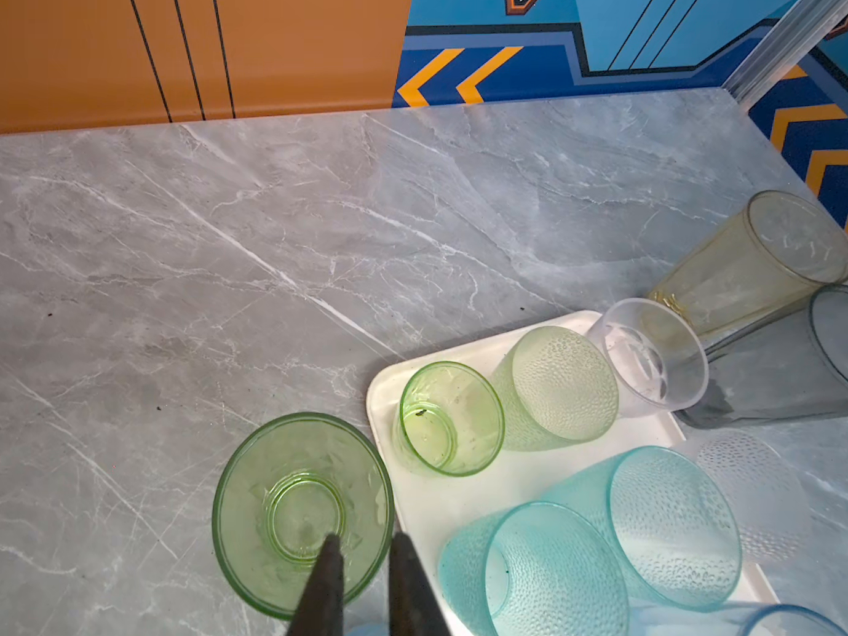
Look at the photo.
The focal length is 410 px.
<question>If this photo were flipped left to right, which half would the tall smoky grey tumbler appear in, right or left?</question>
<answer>left</answer>
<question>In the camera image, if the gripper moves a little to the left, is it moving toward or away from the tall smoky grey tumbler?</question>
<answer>away from</answer>
